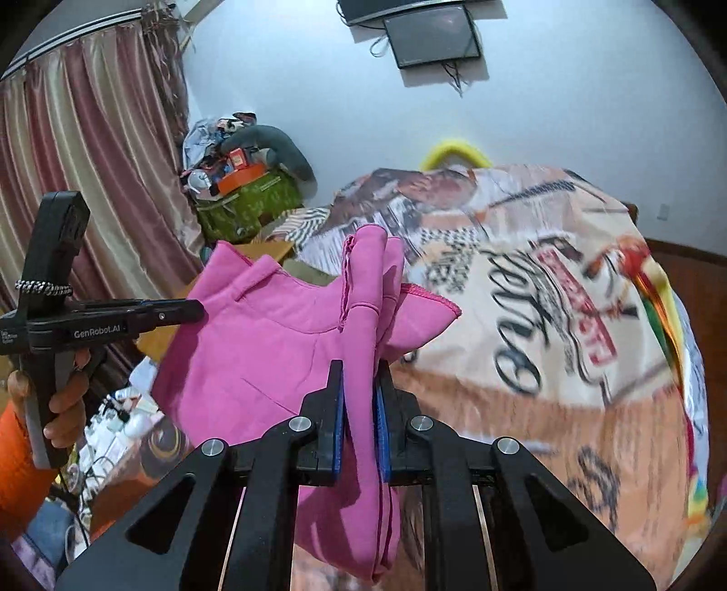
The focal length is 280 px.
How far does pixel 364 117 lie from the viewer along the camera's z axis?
1.268 metres

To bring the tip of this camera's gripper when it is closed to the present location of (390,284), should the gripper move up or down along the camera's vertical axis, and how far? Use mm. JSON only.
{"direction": "up", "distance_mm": 45}

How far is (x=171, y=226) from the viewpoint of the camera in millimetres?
1518

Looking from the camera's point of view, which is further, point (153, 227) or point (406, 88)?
point (153, 227)

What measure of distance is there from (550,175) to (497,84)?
858 mm

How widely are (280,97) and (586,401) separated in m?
1.886

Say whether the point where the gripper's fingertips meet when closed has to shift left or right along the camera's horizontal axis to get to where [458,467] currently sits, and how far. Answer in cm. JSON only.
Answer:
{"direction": "right", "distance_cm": 2.4}

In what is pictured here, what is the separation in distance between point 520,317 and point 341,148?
1497 mm

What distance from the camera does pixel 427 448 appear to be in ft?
0.220

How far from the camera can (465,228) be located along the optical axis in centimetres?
54.4

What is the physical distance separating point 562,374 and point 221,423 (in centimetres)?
32.6

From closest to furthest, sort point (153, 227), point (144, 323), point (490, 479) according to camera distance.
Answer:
point (490, 479) → point (144, 323) → point (153, 227)

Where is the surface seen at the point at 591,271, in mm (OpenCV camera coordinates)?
(334, -43, 291)

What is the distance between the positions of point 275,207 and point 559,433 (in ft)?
5.483

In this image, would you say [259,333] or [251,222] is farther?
[251,222]

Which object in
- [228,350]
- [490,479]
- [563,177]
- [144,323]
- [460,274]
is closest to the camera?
[490,479]

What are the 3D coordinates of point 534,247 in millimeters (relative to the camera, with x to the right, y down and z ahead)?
(320, -97, 422)

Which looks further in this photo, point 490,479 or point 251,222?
point 251,222

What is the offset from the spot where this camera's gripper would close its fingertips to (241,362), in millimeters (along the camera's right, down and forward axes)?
(-76, 3, 42)

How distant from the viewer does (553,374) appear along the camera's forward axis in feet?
0.795

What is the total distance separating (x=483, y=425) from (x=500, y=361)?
7.0 centimetres

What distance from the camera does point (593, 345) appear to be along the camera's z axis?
247 mm

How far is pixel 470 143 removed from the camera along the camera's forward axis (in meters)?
1.144

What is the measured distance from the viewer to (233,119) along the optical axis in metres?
1.369

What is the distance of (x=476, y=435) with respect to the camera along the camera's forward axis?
235mm

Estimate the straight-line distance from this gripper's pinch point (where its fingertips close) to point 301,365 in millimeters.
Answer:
44

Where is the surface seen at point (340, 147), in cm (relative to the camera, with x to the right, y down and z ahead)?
(-8.6, -88.5, 144.8)
